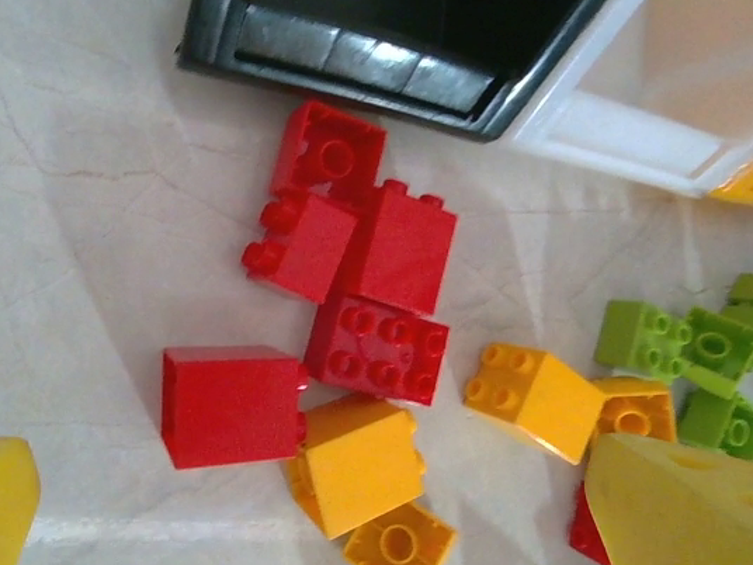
Width-wise, the orange brick seen at 360,463 comes in at 5.0 cm.
The distance separating the orange brick seen at 360,463 and the red brick seen at 229,405 is roughly 5.0 cm.
